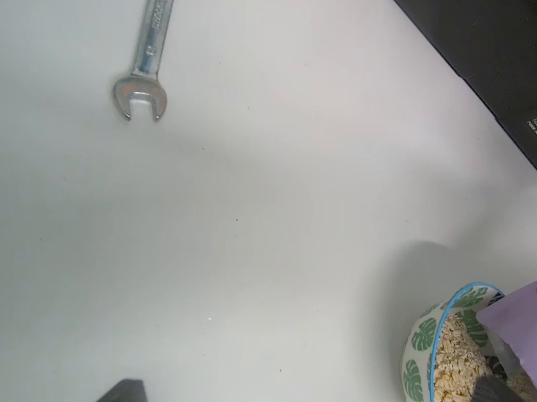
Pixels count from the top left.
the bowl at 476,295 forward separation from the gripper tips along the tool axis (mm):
130
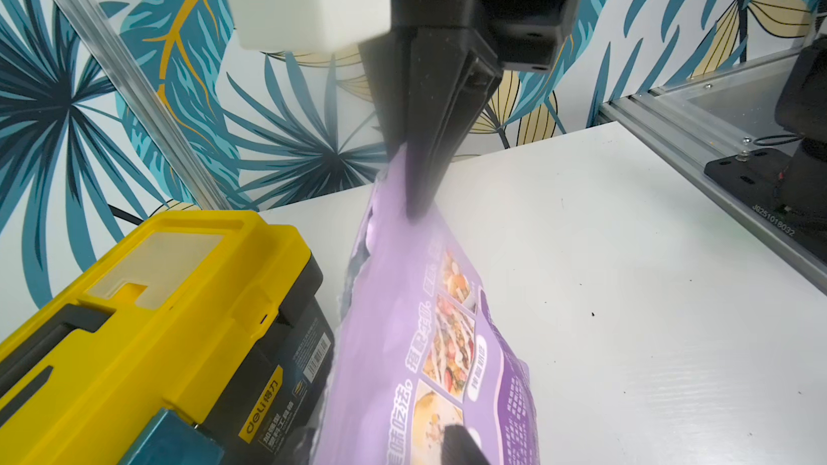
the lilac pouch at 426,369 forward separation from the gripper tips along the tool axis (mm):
31
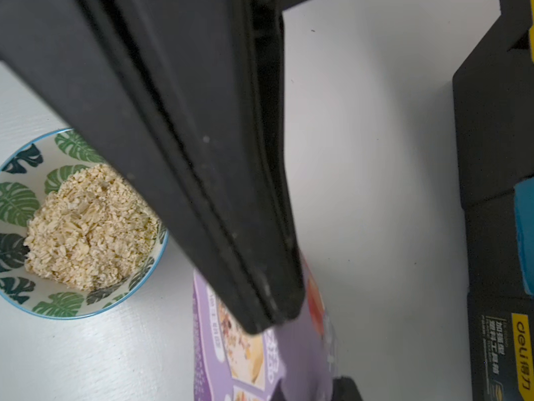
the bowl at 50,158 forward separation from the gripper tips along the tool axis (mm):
170
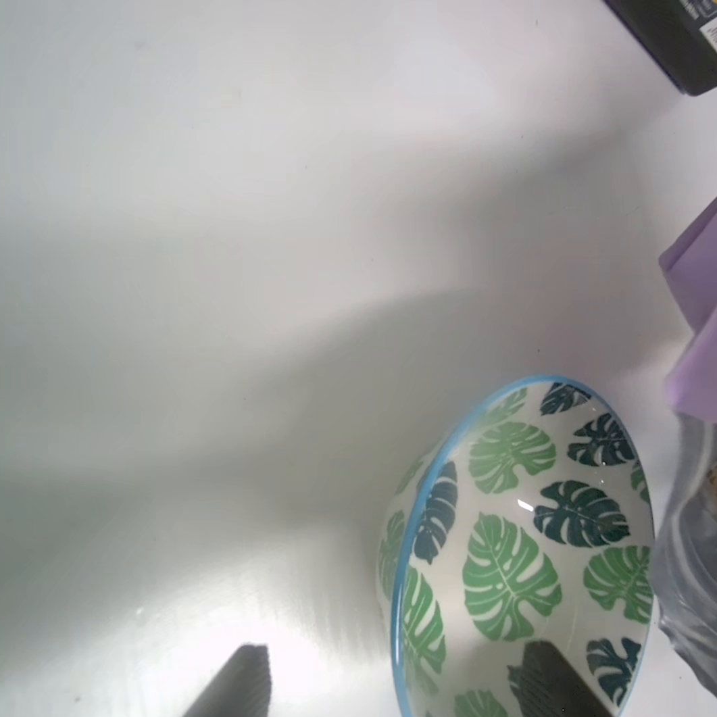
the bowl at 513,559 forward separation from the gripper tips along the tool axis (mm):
79
